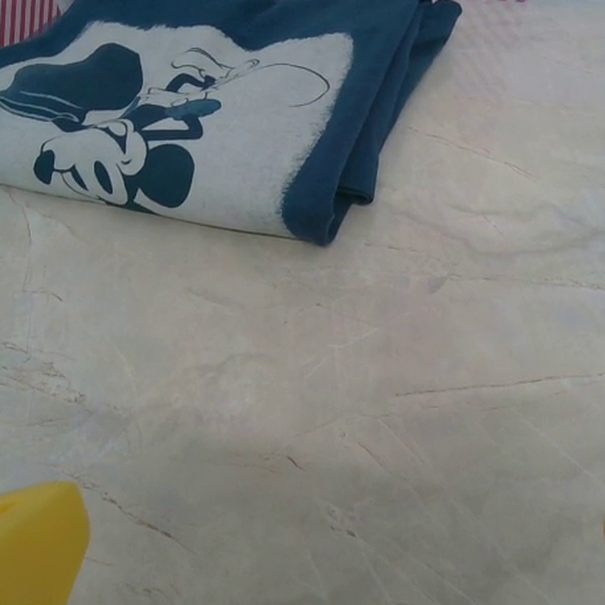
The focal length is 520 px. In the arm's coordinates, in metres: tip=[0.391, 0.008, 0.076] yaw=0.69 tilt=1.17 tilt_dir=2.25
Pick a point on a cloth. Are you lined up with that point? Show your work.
Cloth: at (240, 113)
Spot straight below the gripper: (342, 592)
Gap right in the picture ≈ -0.045 m
Gap up in the picture ≈ 0.192 m
Picture right, in the arm's axes = (cos(yaw), sin(yaw)) = (cos(0.69), sin(0.69)) = (0.771, 0.637)
Picture up, in the arm's axes = (-sin(yaw), cos(yaw)) = (-0.637, 0.771)
Move = gap right * picture right + gap up * picture up = -0.045 * (0.771, 0.637) + 0.192 * (-0.637, 0.771) = (-0.157, 0.119) m
New position = tip + move = (0.391, 0.008) + (-0.157, 0.119) = (0.234, 0.127) m
Distance to move = sqrt((-0.157)^2 + 0.119^2) = 0.197 m
Lined up (within 0.02 m)? 0.197 >= 0.02, so no
